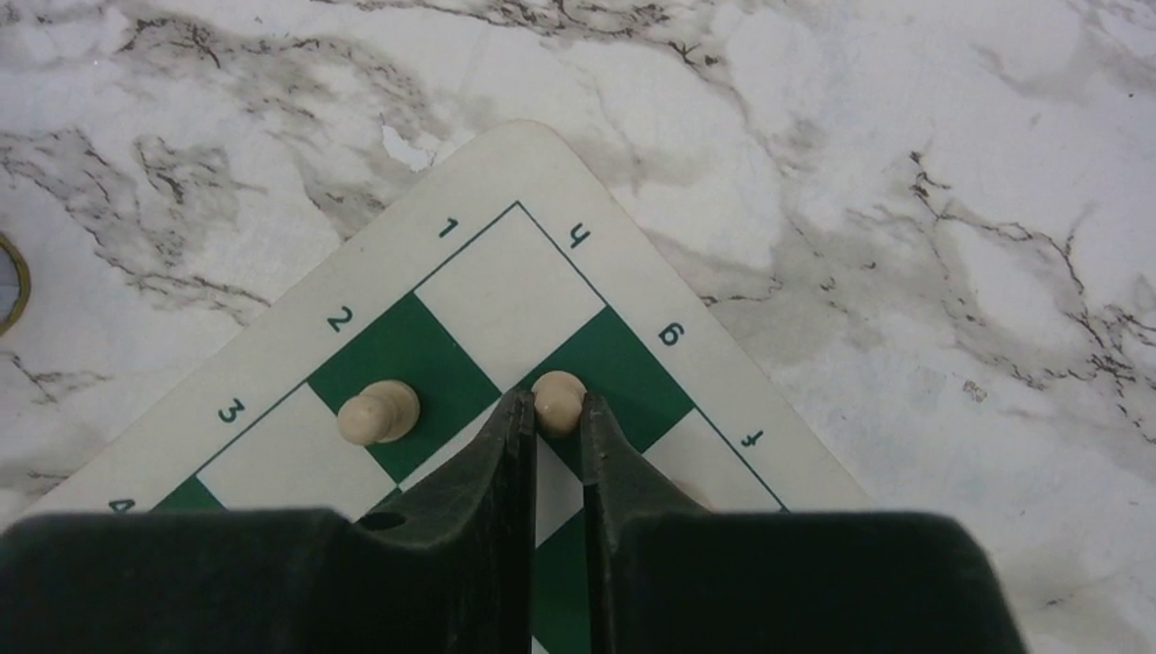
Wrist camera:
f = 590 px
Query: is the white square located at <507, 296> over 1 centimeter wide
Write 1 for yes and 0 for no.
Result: 1
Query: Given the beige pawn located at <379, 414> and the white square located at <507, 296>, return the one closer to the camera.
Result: the beige pawn
